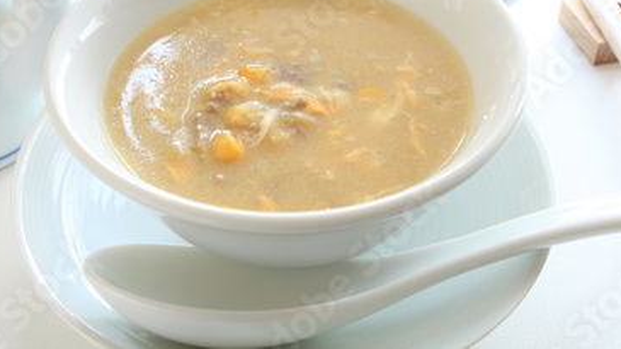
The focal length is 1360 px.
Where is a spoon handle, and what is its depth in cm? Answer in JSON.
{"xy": [516, 239], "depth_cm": 35.8}
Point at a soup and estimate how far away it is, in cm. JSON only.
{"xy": [288, 101], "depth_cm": 38.7}
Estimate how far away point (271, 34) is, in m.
0.42
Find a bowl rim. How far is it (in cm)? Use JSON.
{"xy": [278, 218], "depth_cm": 33.2}
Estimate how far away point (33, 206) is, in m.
0.39
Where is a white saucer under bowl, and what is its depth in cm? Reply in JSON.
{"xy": [417, 320], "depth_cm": 36.3}
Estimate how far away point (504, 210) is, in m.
0.39
